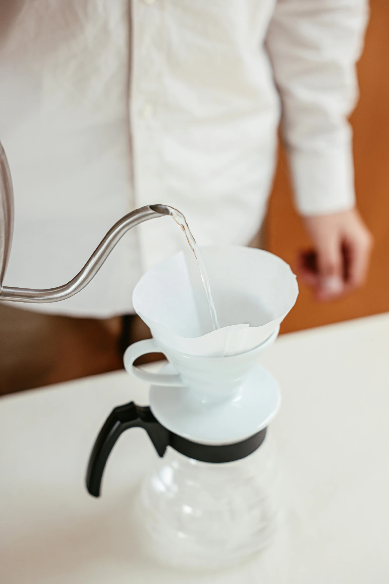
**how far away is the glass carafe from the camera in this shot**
56.0 centimeters

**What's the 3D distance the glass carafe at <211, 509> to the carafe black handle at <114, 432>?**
9.6 centimeters

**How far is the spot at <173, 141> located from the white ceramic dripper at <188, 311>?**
25.4 centimeters

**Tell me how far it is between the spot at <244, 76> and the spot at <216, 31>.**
6.2 centimeters

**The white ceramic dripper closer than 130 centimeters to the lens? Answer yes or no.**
yes

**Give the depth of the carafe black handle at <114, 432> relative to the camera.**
53.4 centimeters

